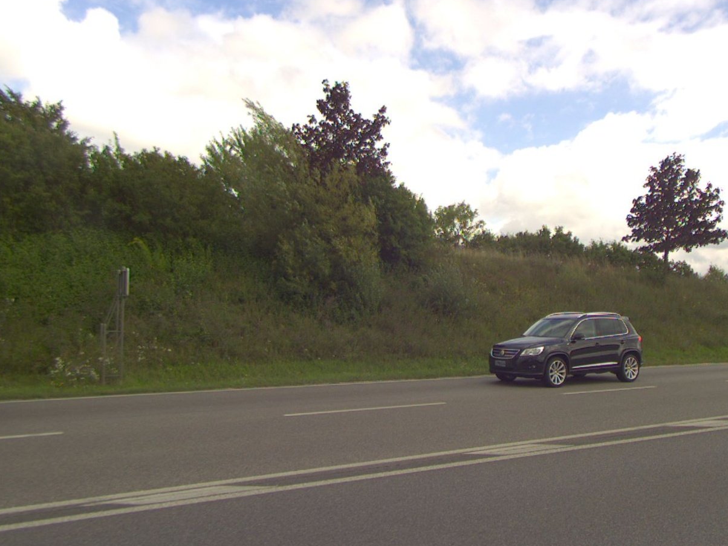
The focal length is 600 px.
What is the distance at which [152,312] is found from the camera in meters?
16.2

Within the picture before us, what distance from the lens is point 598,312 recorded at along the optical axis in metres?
25.5

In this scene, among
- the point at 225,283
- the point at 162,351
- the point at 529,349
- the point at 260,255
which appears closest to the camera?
the point at 529,349

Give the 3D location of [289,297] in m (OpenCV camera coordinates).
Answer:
(-2.34, 0.77, 19.16)

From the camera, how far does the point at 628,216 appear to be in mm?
32874

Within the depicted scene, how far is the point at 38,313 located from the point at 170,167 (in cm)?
596

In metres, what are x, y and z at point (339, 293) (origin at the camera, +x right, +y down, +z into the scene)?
(-0.78, 0.67, 19.72)

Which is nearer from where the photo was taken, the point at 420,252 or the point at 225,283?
the point at 225,283

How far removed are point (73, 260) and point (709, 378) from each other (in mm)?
17059

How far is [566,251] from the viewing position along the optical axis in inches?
1383

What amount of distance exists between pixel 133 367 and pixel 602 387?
10680 mm

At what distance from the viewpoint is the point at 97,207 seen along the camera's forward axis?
19.9 meters

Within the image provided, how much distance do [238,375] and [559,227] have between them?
28.1 m

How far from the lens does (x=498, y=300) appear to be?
2404cm

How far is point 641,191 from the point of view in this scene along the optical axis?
3199cm

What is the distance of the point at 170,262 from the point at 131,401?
30.0 feet

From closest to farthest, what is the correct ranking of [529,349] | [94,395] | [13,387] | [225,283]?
[94,395]
[13,387]
[529,349]
[225,283]

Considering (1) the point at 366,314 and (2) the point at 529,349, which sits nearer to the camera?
(2) the point at 529,349

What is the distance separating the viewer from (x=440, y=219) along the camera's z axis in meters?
34.6

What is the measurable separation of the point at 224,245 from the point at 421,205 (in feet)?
25.8

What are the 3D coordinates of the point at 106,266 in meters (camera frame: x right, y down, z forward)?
(-7.20, -0.14, 17.30)

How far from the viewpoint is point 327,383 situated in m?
12.9

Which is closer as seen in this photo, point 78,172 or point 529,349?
point 529,349
